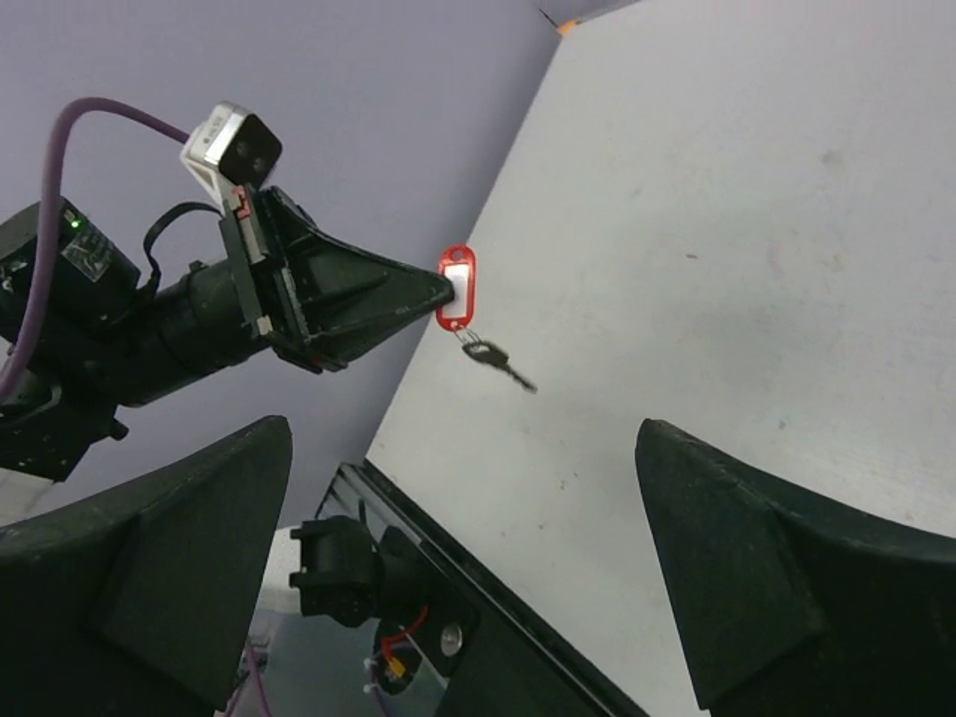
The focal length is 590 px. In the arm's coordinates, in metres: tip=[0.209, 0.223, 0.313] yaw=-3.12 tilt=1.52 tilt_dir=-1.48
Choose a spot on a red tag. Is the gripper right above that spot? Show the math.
Red tag: pixel (459, 286)
Where the gripper would land: (897, 613)
Gap right in the picture ≈ -0.084 m
Gap up in the picture ≈ 0.146 m
Picture right, in the arm's axes = (cos(yaw), sin(yaw)) = (cos(-3.12), sin(-3.12)) = (-1.000, -0.022)
Picture up, in the arm's axes = (-sin(yaw), cos(yaw)) = (0.022, -1.000)
Move = gap right × picture right + gap up × picture up = -0.084 × (-1.000, -0.022) + 0.146 × (0.022, -1.000) = (0.087, -0.144) m
New position = tip + move = (0.209, 0.223) + (0.087, -0.144) = (0.296, 0.079) m
Length of the move = √(0.087² + (-0.144)²) = 0.168 m
Lined up (within 0.02 m)? 0.168 ≥ 0.02, so no
